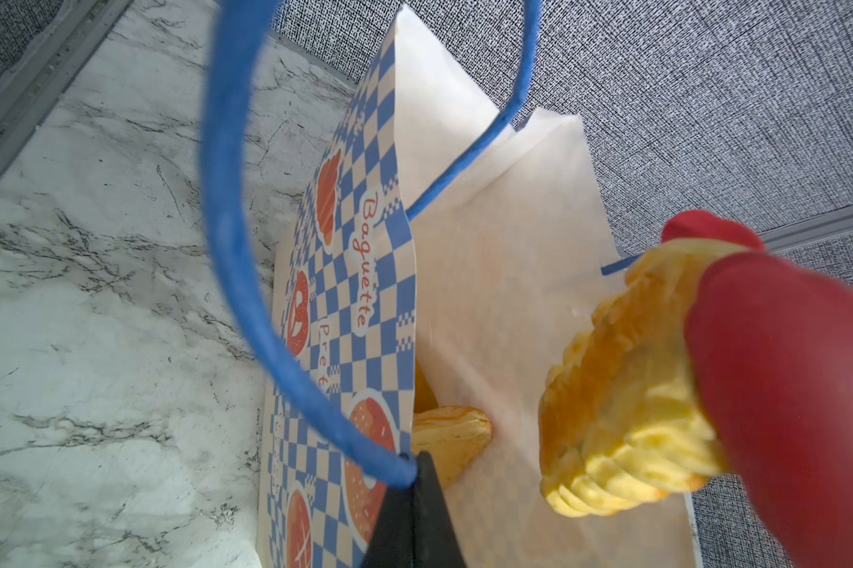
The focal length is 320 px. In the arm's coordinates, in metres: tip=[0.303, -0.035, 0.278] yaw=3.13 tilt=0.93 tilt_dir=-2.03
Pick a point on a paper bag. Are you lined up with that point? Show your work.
Paper bag: at (355, 289)
Spot straight below the gripper: (402, 472)
Offset right in the image ≈ -0.012 m
Offset up in the image ≈ 0.056 m
Image right, in the arm's axes = (cos(yaw), sin(yaw)) = (cos(3.13), sin(3.13)) = (-1.000, 0.012)
Image up, in the arm's axes = (-sin(yaw), cos(yaw)) = (-0.012, -1.000)
Move = offset right × image right + offset up × image up = -0.012 × (-1.000, 0.012) + 0.056 × (-0.012, -1.000) = (0.011, -0.056) m
Target = tip + move = (0.303, -0.035) + (0.011, -0.056) = (0.314, -0.091) m
Distance to move = √(0.011² + (-0.056)²) = 0.057 m
Lined up (within 0.02 m)? 0.057 ≥ 0.02, so no
